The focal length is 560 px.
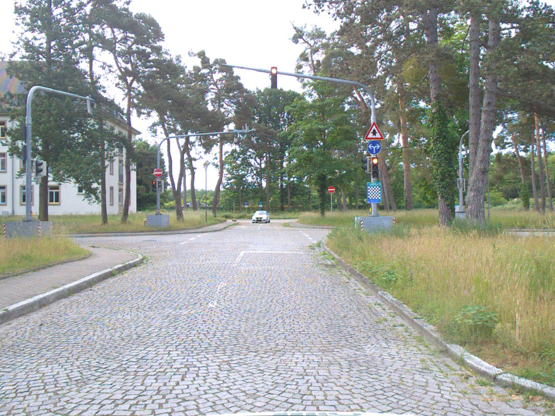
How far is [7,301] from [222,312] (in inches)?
150

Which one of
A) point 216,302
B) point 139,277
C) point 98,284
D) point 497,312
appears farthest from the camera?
point 139,277

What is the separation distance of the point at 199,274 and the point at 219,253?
6.69m

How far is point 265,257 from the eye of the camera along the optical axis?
1778 cm

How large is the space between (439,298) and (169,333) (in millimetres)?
3967

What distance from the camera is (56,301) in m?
10.3

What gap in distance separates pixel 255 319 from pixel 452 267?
10.5ft

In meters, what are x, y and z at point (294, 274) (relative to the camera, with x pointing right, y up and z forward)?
(0.40, -1.50, 13.23)

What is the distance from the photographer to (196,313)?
828cm

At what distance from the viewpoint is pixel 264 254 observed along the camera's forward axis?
1882cm

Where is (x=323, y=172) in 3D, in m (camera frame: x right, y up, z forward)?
(4.18, 3.09, 50.56)

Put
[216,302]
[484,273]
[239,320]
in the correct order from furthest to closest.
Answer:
[216,302], [484,273], [239,320]

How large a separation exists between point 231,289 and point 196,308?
185cm

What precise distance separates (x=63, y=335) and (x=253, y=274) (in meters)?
6.18

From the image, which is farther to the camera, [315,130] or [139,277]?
[315,130]

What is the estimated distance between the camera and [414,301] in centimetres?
881

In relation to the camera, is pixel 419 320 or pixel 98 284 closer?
pixel 419 320

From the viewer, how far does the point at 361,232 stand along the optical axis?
20.4 metres

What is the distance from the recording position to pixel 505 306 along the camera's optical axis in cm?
684

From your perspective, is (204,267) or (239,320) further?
(204,267)

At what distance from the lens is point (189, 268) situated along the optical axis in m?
14.7

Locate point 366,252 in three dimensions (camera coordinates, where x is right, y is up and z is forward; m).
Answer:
(2.47, -1.18, 15.61)

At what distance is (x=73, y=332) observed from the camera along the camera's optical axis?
7418 mm
